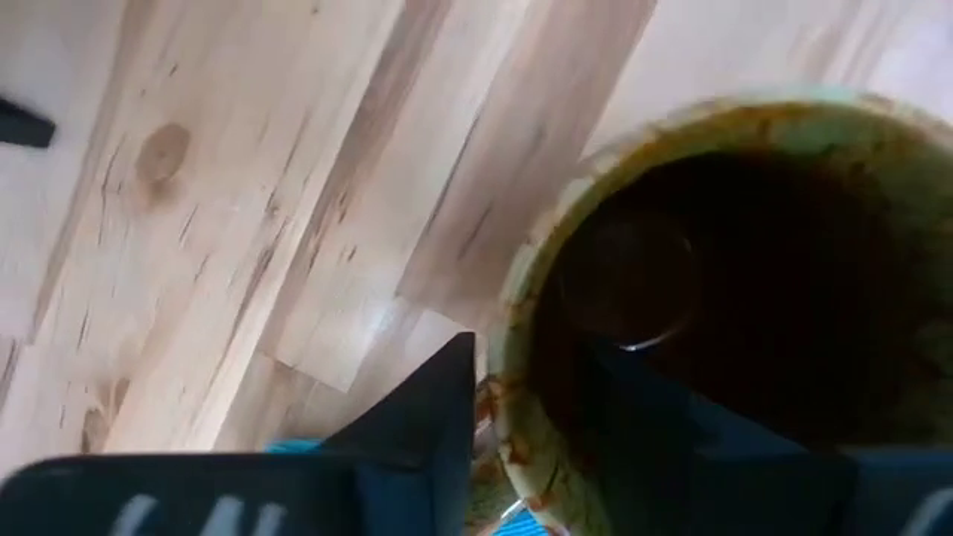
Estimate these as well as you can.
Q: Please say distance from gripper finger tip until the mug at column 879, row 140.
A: My estimate: 0.077 m.
